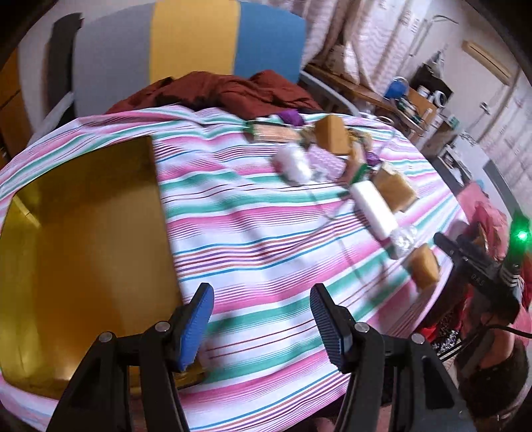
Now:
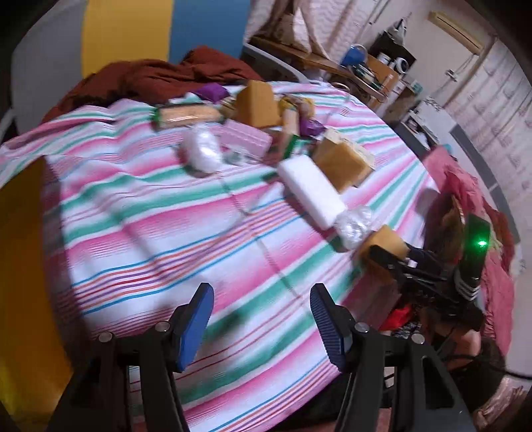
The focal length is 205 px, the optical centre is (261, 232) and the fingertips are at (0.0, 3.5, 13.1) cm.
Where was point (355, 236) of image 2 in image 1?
[404, 246]
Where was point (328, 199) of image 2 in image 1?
[386, 217]
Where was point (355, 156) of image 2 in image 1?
[405, 185]
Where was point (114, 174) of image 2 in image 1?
[220, 169]
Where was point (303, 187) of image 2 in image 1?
[368, 205]
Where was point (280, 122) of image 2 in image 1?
[350, 152]
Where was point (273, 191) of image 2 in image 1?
[348, 205]
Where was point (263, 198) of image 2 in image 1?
[341, 209]
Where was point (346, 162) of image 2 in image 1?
[398, 189]
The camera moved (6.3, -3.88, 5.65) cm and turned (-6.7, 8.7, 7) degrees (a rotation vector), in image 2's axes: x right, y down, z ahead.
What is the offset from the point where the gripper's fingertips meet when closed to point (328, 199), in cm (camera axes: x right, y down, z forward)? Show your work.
In image 1: (386, 217)
Lens distortion: too large to triangulate
Depth by eye ≈ 24.3 cm
Right of the camera ≈ 8.4 cm
Down from the camera ≈ -4.1 cm
From the fingertips = (right, down, depth) − fingertips = (8.4, -4.1, 24.3) − (0.0, 3.5, 13.1) = (8.4, -7.6, 11.2) cm
Would closing now pinch that exact spot? no
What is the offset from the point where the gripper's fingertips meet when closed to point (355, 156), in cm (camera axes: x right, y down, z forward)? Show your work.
In image 1: (405, 185)
Lens distortion: too large to triangulate
Depth by eye ≈ 24.6 cm
Right of the camera ≈ 12.9 cm
Down from the camera ≈ -10.5 cm
From the fingertips = (right, down, depth) − fingertips = (12.9, -10.5, 24.6) − (0.0, 3.5, 13.1) = (12.9, -14.0, 11.5) cm
Would closing now pinch that exact spot? no
